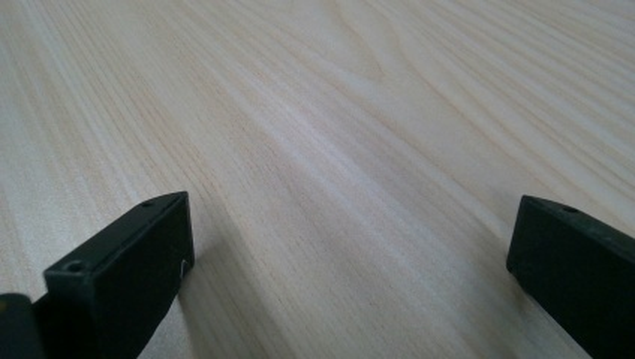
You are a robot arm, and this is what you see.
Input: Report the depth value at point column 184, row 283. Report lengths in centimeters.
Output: ~9.5 cm.
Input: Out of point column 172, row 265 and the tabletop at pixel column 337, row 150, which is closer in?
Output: Point column 172, row 265.
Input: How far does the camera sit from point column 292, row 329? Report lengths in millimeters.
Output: ~89 mm.
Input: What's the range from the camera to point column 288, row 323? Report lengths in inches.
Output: ~3.5 in.
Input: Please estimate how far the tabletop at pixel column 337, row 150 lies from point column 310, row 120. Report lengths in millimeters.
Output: ~16 mm.
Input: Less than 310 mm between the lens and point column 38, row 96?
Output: Yes.
